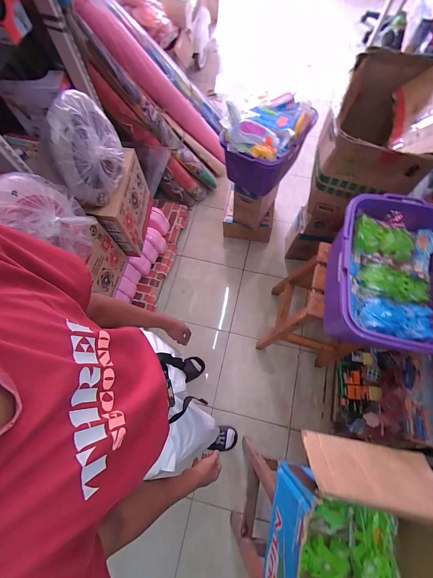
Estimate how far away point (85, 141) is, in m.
0.667
